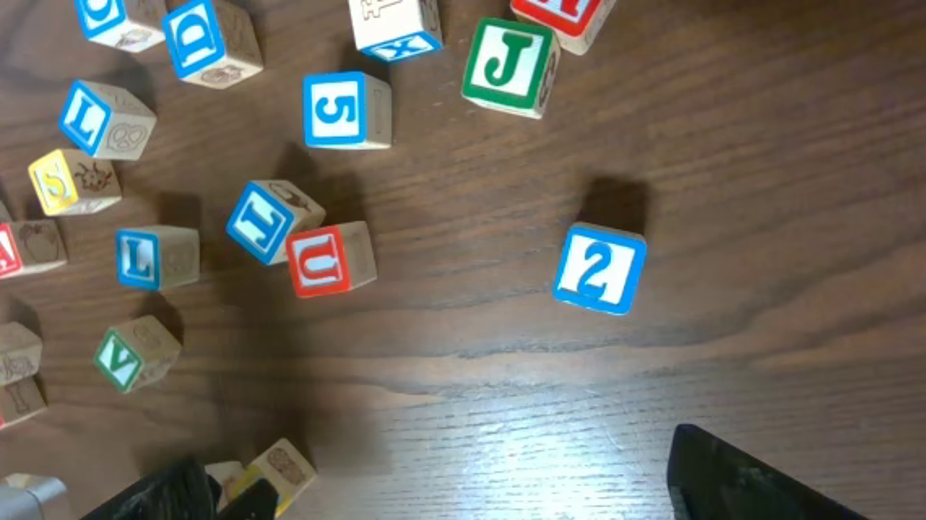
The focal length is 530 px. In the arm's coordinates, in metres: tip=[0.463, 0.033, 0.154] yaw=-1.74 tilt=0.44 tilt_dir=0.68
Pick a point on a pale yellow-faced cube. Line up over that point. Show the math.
Pale yellow-faced cube: at (77, 186)
Where the gripper would land: (537, 318)
Gap right in the picture ≈ -0.248 m
Gap up in the picture ≈ 0.062 m
Picture right, in the arm's axes = (cos(yaw), sin(yaw)) = (cos(-1.74), sin(-1.74)) = (-0.168, -0.986)
Picture up, in the arm's axes = (-sin(yaw), cos(yaw)) = (0.986, -0.168)
Move = gap right × picture right + gap up × picture up = -0.248 × (-0.168, -0.986) + 0.062 × (0.986, -0.168) = (0.103, 0.234) m
New position = tip + move = (0.463, 0.033) + (0.103, 0.234) = (0.566, 0.267) m
Length of the move = √(0.103² + 0.234²) = 0.256 m
Lined up before the move (within 0.02 m)? 0.256 ≥ 0.02, so no
